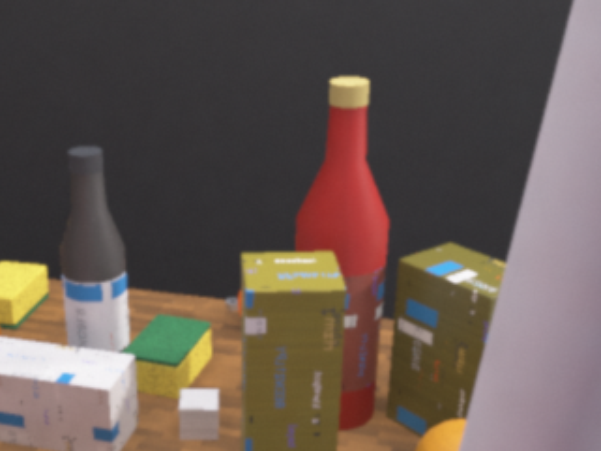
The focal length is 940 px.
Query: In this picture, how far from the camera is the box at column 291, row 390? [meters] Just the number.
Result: 0.654
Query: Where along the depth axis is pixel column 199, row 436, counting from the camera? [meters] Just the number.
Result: 0.809
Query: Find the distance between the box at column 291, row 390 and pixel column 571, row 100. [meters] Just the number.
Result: 0.415
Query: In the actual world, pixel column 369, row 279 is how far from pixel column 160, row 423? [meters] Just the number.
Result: 0.230
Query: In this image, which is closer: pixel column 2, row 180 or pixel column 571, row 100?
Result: pixel column 571, row 100
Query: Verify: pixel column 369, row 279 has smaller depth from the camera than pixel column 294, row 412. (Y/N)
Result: N.
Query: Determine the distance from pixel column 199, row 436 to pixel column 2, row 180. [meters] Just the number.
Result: 0.824
